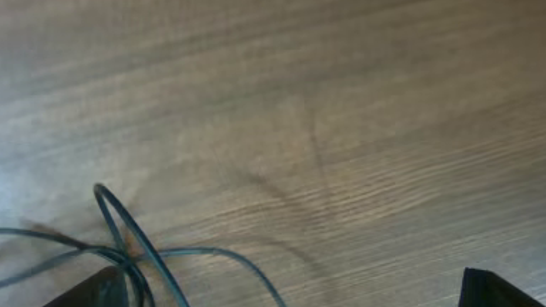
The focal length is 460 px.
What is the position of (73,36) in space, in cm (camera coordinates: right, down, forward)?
(-14.3, -8.4, 33.3)

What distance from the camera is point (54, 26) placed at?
0.333 metres

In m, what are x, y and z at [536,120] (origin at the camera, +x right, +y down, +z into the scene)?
(0.192, -0.024, 0.323)

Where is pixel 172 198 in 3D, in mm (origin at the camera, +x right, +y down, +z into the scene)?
(-68, 30, 322)

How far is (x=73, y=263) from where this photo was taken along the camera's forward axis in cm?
31.9

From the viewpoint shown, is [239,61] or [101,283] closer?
[101,283]

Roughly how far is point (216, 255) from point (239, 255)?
1.5cm

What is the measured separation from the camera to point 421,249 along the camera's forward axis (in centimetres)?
31.7

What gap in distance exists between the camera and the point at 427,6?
13.04 inches

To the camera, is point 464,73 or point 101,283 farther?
point 464,73

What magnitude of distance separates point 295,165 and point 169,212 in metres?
0.091

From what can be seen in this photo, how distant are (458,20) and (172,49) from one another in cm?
21.1

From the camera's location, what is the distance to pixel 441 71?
0.327m

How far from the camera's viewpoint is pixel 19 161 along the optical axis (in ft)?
1.069

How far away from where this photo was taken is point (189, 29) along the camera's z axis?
0.332 meters

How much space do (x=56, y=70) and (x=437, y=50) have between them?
0.900ft

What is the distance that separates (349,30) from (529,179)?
0.168 m

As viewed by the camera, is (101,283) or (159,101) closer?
(101,283)

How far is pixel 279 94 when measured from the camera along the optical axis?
1.073 feet

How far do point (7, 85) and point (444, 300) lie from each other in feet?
1.106

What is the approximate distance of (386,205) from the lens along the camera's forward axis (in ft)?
1.049
